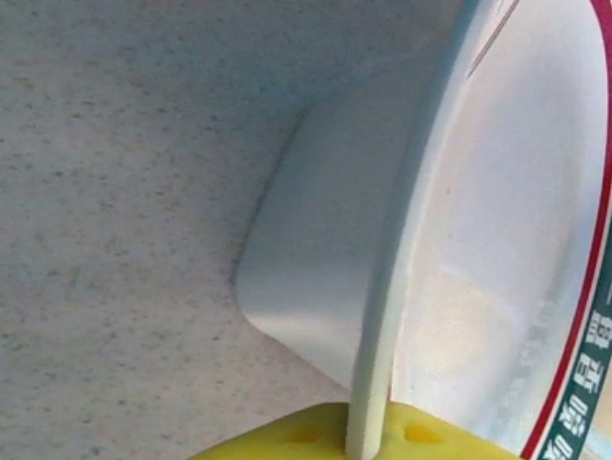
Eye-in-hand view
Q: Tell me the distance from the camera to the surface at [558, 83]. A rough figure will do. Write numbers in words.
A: Six inches
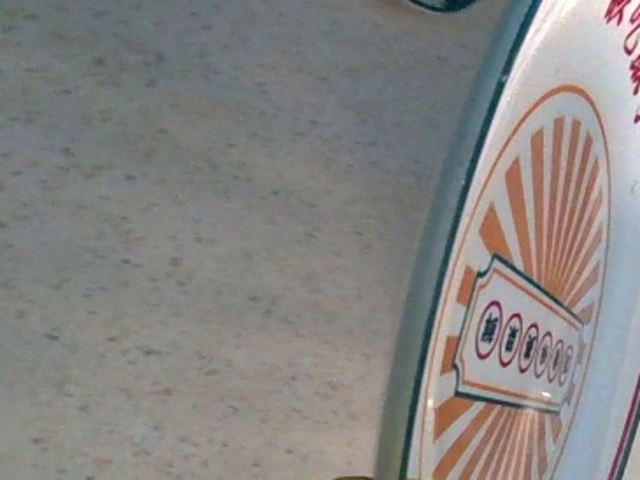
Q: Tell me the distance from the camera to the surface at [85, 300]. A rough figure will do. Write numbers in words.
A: Ten inches
